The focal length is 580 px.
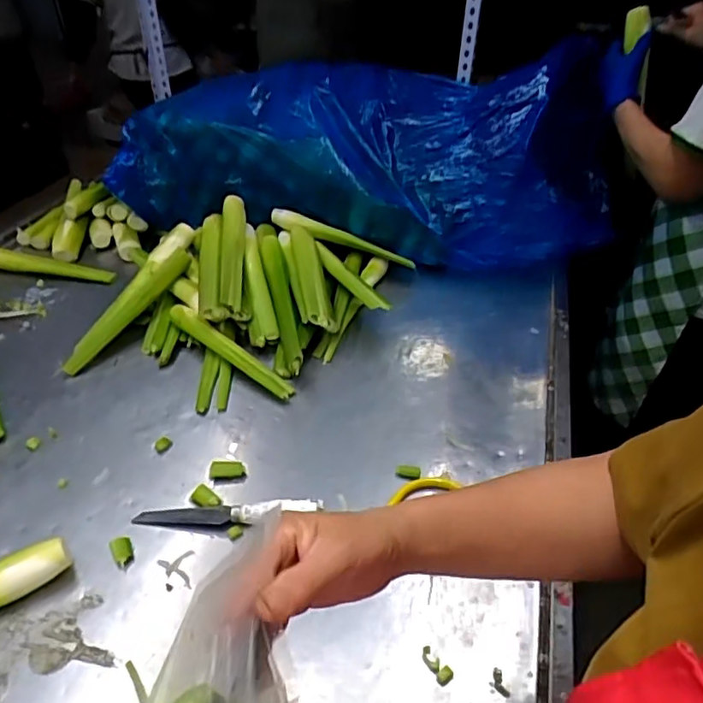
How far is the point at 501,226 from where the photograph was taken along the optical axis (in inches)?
36.57

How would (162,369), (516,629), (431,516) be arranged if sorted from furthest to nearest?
(162,369), (516,629), (431,516)

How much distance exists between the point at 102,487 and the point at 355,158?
25.20 inches

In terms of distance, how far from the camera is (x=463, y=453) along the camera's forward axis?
72.2 cm

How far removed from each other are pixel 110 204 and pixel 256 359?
20.26 inches

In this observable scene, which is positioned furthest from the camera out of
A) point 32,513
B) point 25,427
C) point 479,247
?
point 479,247

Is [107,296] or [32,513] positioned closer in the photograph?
[32,513]

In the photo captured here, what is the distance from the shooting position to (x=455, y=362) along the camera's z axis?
33.68 inches

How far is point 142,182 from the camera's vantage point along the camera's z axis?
105.4cm

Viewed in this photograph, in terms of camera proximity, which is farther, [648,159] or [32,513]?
[648,159]

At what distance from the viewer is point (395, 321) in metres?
0.937

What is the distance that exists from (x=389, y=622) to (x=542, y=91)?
78.2cm

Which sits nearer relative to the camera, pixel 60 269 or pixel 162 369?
pixel 162 369

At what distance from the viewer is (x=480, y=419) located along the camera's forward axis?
2.498ft

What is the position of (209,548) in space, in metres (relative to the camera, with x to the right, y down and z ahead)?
(-0.153, 0.211, 0.626)

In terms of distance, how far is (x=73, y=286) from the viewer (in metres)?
1.026

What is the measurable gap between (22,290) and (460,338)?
29.67 inches

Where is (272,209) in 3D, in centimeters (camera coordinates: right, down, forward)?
(-14.0, -25.3, 103.5)

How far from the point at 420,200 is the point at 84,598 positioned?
28.78 inches

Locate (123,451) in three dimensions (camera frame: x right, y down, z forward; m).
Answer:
(-0.289, 0.128, 0.740)

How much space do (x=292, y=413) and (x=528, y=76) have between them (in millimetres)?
628

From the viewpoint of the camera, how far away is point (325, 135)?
3.212ft

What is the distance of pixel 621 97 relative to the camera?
1005 millimetres
